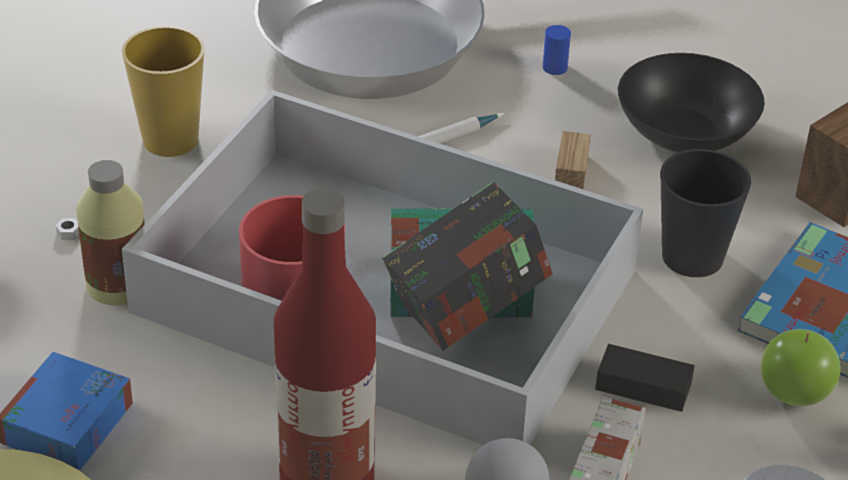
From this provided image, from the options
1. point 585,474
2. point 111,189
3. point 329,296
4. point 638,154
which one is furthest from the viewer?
point 638,154

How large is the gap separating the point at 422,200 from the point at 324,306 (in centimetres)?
44.2

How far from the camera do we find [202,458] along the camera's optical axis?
1.506 metres

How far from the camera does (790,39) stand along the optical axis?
1.979 metres

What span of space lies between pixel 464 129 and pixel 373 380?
1.624ft

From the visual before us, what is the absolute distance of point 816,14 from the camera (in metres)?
2.017

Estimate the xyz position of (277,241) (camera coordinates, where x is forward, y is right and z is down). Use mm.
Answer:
(1648, -131, 1)

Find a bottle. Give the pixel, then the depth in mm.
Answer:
[107, 230], 1582 mm

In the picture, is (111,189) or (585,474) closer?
(585,474)

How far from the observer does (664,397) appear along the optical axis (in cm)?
155.4

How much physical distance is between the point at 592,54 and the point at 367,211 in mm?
354

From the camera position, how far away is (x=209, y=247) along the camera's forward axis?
169.7cm

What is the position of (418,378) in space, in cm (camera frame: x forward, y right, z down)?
(151.1, -0.5, 11.4)

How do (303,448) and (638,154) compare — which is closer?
(303,448)

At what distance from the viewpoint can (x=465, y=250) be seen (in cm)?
151.6

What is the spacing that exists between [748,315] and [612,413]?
20.0cm

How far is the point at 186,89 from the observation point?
5.728 feet

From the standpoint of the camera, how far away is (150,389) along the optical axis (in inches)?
61.54

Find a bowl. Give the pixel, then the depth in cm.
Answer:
(690, 101), 187.9 cm
